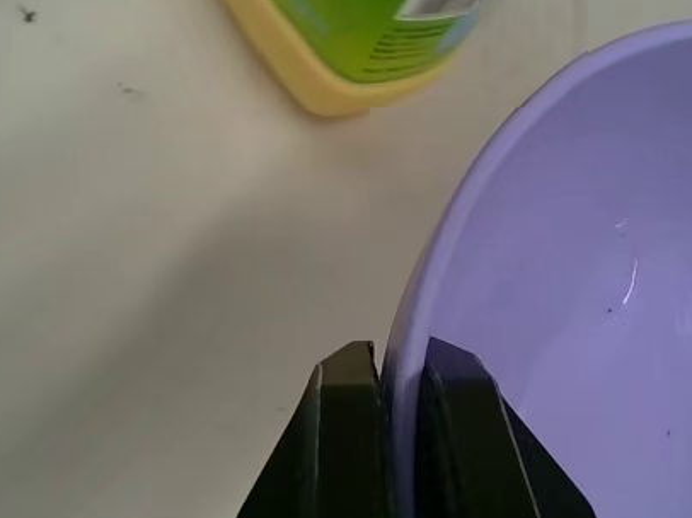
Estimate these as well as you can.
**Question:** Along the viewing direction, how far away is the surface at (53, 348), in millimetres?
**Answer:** About 200 millimetres.

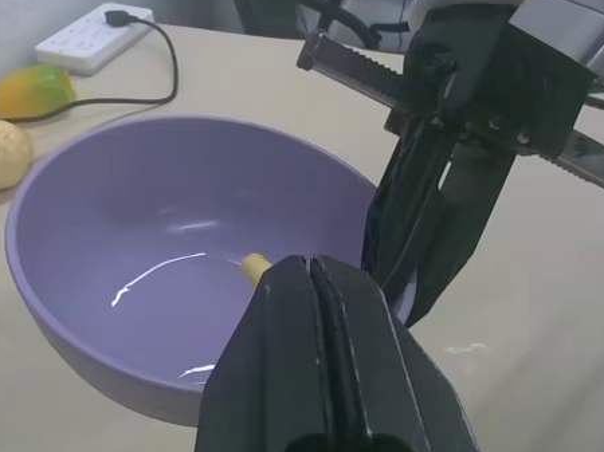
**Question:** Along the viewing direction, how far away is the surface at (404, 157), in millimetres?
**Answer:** About 177 millimetres.

